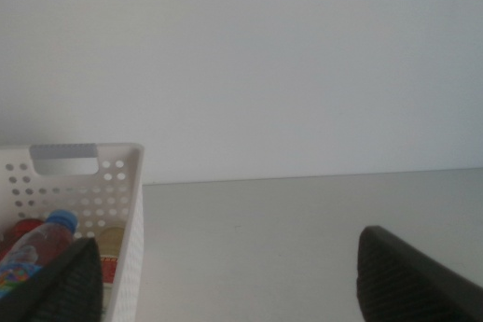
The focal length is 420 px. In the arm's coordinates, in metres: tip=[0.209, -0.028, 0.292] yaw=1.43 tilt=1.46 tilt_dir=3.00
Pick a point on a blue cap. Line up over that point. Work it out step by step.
Blue cap: at (62, 216)
Going straight down, the gripper lands: below the picture
Offset right in the picture ≈ -0.173 m
Offset up in the picture ≈ 0.293 m
Picture right, in the arm's axes = (cos(yaw), sin(yaw)) = (cos(1.43), sin(1.43)) = (0.140, 0.990)
Picture up, in the arm's axes = (-sin(yaw), cos(yaw)) = (-0.990, 0.140)
Move = offset right · picture right + offset up · picture up = -0.173 · (0.140, 0.990) + 0.293 · (-0.990, 0.140) = (-0.314, -0.130) m
Target = tip + move = (0.209, -0.028) + (-0.314, -0.130) = (-0.105, -0.158) m
Length of the move = √((-0.314)² + (-0.130)²) = 0.340 m
Lined up already (within 0.02 m)? 0.340 ≥ 0.02, so no
